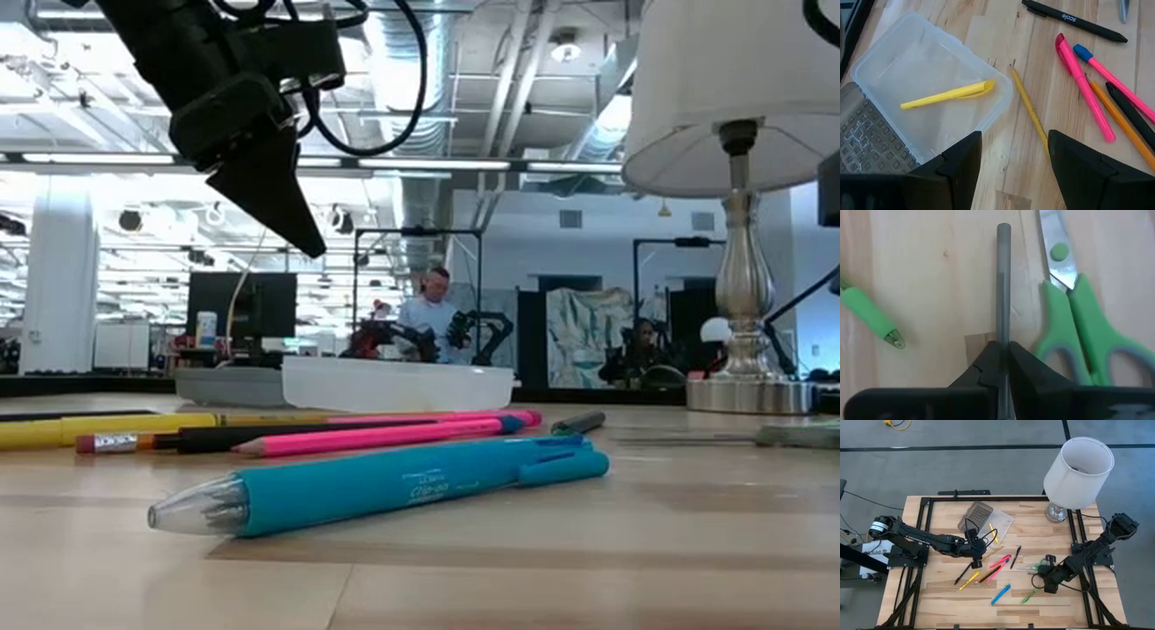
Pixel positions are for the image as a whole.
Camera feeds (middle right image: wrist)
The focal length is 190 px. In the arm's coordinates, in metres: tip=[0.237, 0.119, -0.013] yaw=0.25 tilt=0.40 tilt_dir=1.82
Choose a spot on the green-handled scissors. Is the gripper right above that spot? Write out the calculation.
Green-handled scissors: at (1082, 321)
Where the gripper would land: (1000, 347)
Gap right in the image: about 0.048 m
Gap up in the image: about 0.017 m
Image right, in the arm's axes = (cos(yaw), sin(yaw)) = (cos(0.25), sin(0.25)) = (0.969, 0.247)
Image up, in the arm's axes = (-sin(yaw), cos(yaw)) = (-0.247, 0.969)
Move = gap right * image right + gap up * image up = 0.048 * (0.969, 0.247) + 0.017 * (-0.247, 0.969) = (0.042, 0.028) m
Target = tip + move = (0.237, 0.119) + (0.042, 0.028) = (0.279, 0.147) m
Distance to move = sqrt(0.042^2 + 0.028^2) = 0.050 m
Lined up (within 0.02 m)? 0.050 >= 0.02, so no
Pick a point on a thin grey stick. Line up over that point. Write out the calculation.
Thin grey stick: at (1003, 286)
Where the gripper would land: (1000, 347)
Gap right in the image: about 0.001 m
Gap up in the image: about 0.037 m
Image right, in the arm's axes = (cos(yaw), sin(yaw)) = (cos(0.25), sin(0.25)) = (0.969, 0.247)
Image up, in the arm's axes = (-sin(yaw), cos(yaw)) = (-0.247, 0.969)
Move = gap right * image right + gap up * image up = 0.001 * (0.969, 0.247) + 0.037 * (-0.247, 0.969) = (-0.008, 0.036) m
Target = tip + move = (0.237, 0.119) + (-0.008, 0.036) = (0.229, 0.155) m
Distance to move = sqrt((-0.008)^2 + 0.036^2) = 0.037 m
Lined up before moving (within 0.02 m)? 0.037 >= 0.02, so no
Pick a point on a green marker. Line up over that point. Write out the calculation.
Green marker: at (857, 306)
Where the gripper would land: (1000, 347)
Gap right in the image: about -0.084 m
Gap up in the image: about 0.024 m
Image right, in the arm's axes = (cos(yaw), sin(yaw)) = (cos(0.25), sin(0.25)) = (0.969, 0.247)
Image up, in the arm's axes = (-sin(yaw), cos(yaw)) = (-0.247, 0.969)
Move = gap right * image right + gap up * image up = -0.084 * (0.969, 0.247) + 0.024 * (-0.247, 0.969) = (-0.087, 0.003) m
Target = tip + move = (0.237, 0.119) + (-0.087, 0.003) = (0.150, 0.122) m
Distance to move = sqrt((-0.087)^2 + 0.003^2) = 0.087 m
Lined up before moving (within 0.02 m)? 0.087 >= 0.02, so no
